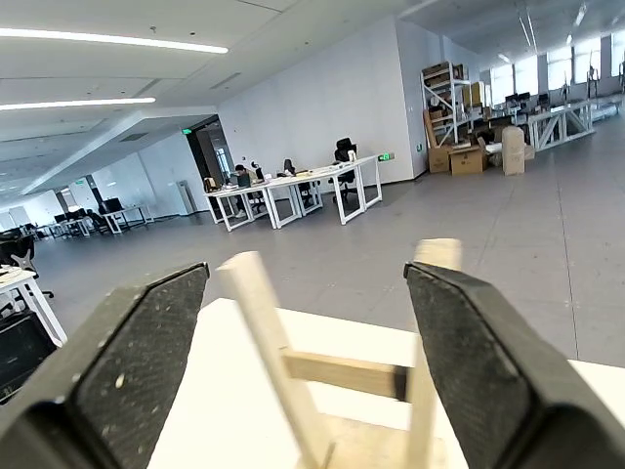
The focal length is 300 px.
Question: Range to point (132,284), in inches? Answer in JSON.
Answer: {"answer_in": 3}

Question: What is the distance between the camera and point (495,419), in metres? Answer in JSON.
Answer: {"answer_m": 0.06}

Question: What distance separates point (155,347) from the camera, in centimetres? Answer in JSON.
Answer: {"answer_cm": 7}

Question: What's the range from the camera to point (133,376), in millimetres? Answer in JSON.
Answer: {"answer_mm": 63}

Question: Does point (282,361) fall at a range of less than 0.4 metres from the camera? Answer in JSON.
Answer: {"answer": true}

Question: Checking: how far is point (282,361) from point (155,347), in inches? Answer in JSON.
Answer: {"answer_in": 6}

